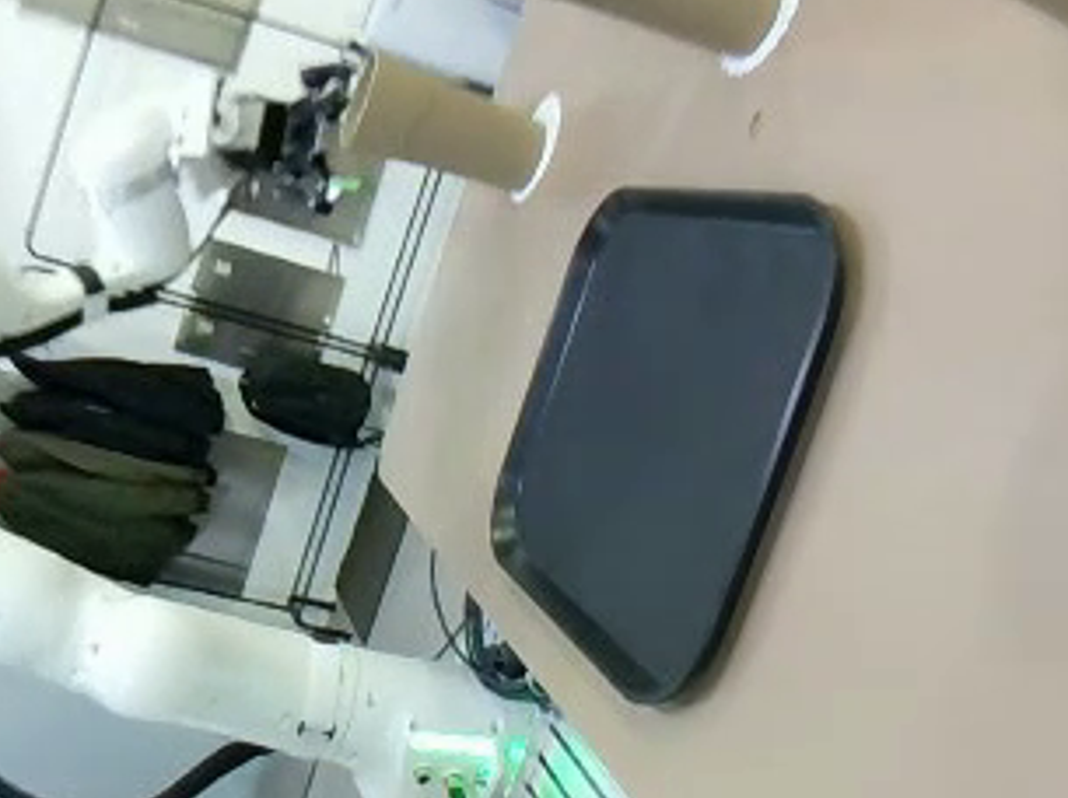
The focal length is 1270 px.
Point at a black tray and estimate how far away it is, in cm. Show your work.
Location: (681, 362)
Edges: (587, 652), (740, 194)
Span in the image = √((740 − 587)² + (652 − 194)²) = 483 px
True span ≈ 26.3 cm
Distance from the camera = focal length × true span / span in the image = 1270 × 26.3 / 483 = 69.2 cm
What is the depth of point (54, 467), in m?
3.922
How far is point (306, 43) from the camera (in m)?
4.028
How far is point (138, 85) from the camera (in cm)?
394.7
